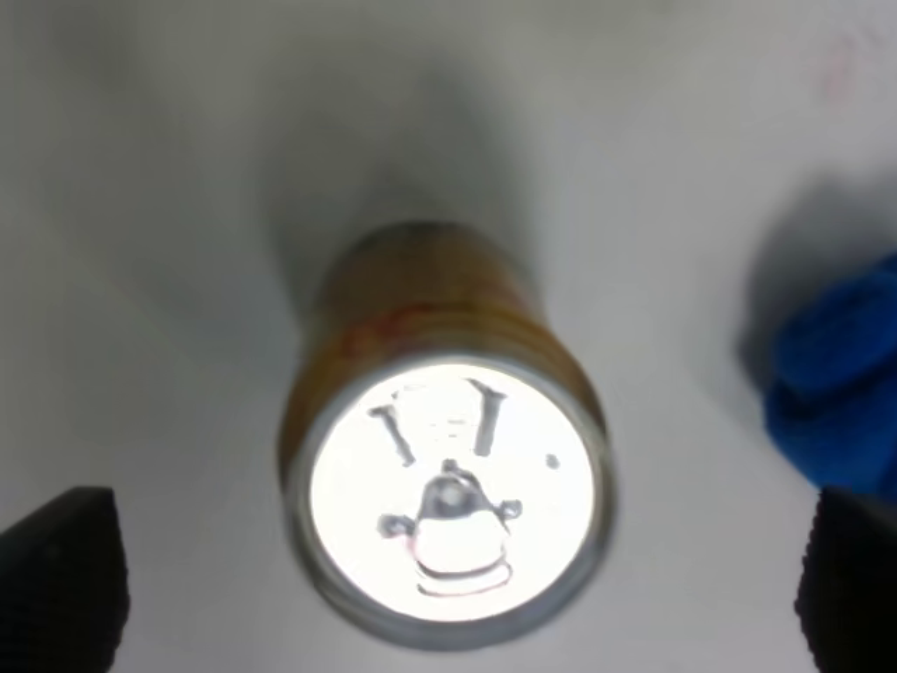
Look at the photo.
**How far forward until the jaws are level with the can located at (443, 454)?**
about 0.029 metres

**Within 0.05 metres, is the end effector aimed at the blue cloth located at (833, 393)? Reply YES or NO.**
NO

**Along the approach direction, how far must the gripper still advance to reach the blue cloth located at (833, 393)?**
about 0.086 metres

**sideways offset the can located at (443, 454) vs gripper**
left 0.003 metres

